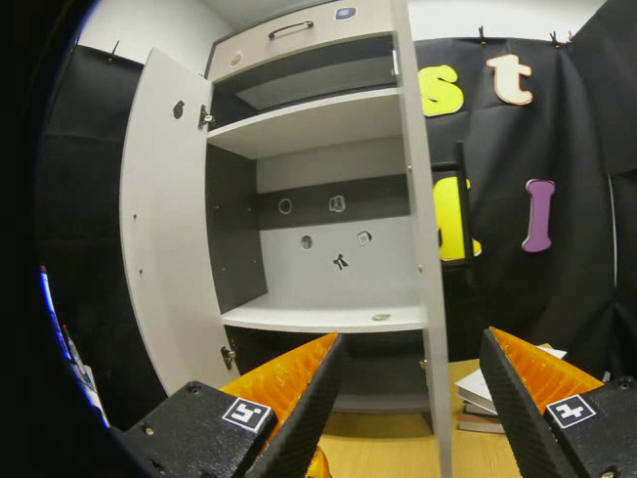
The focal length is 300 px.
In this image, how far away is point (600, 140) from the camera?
0.62m

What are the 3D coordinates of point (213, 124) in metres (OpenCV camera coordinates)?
(-0.268, -0.289, 0.604)

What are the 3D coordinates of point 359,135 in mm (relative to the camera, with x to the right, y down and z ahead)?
(85, -281, 668)

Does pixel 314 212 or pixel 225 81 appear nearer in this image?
pixel 225 81

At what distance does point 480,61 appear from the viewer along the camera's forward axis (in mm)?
752

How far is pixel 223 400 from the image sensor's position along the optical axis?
0.08 meters

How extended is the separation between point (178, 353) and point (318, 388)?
0.50 meters

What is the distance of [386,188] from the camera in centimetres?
71.9

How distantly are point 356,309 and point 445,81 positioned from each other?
34.05 inches

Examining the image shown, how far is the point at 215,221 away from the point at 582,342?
133.5 cm

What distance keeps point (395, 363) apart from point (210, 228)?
569mm

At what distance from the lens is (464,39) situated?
75.2 centimetres

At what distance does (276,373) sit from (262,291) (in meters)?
0.75

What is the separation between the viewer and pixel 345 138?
0.68 meters

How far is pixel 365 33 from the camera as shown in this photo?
0.40 metres

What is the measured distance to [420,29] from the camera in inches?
32.13

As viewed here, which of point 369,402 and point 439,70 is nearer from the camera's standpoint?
point 369,402

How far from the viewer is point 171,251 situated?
1.683 ft

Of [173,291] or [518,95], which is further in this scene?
[518,95]

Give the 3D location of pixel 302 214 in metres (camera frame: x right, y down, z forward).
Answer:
(-0.046, -0.074, 0.806)

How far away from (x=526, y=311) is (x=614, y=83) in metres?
1.01
